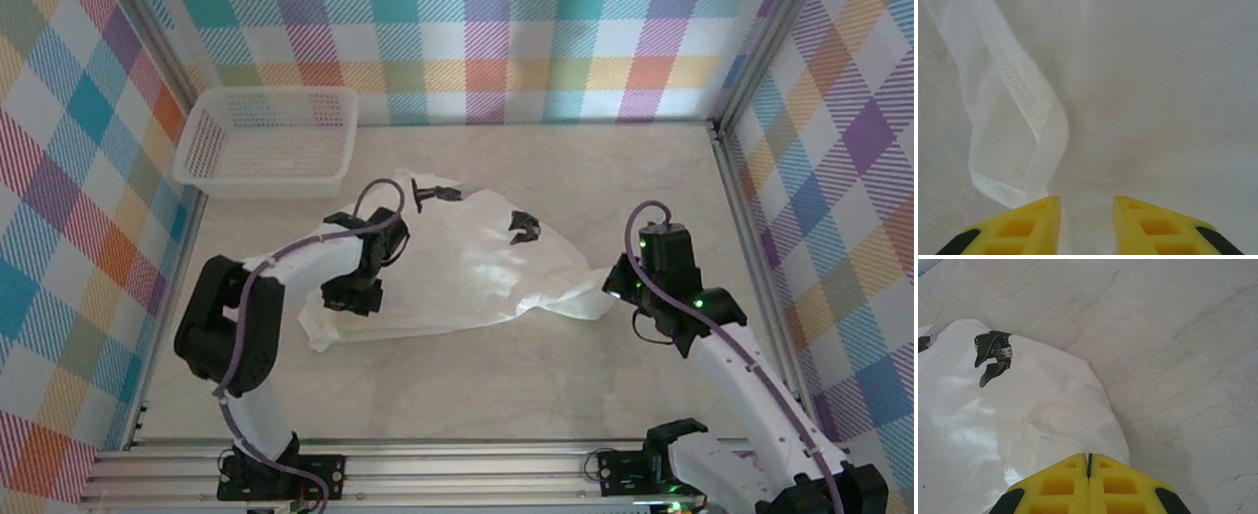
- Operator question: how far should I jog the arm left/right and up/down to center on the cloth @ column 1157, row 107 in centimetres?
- 3 centimeters right, then 4 centimeters up
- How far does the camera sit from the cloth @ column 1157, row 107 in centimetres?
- 10 centimeters
